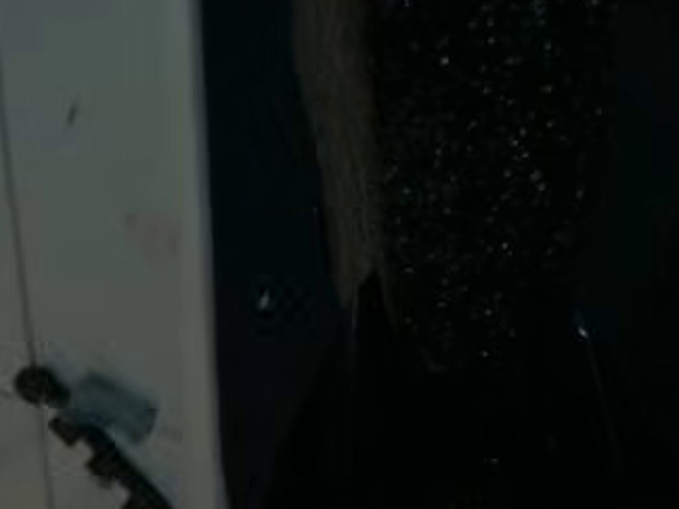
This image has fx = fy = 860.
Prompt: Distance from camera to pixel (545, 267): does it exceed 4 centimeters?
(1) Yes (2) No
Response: 1

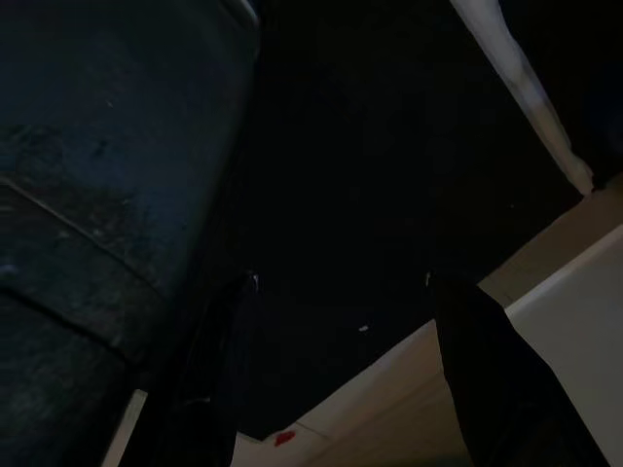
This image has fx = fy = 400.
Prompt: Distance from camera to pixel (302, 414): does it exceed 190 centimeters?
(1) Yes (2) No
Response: 2

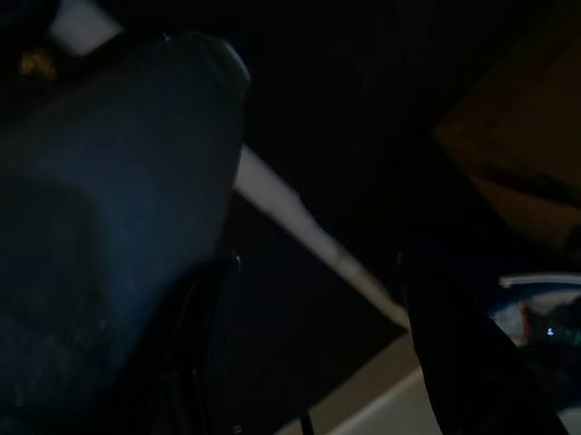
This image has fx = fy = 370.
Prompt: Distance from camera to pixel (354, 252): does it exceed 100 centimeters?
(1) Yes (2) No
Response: 2

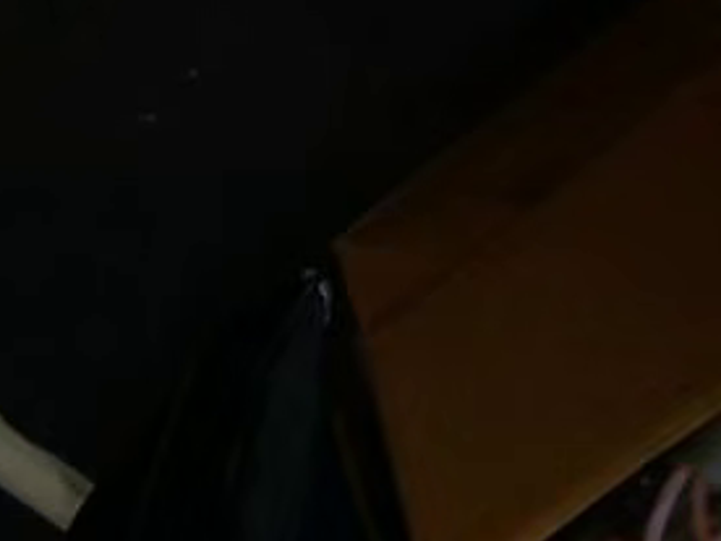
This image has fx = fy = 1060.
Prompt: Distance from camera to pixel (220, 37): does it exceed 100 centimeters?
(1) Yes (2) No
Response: 2

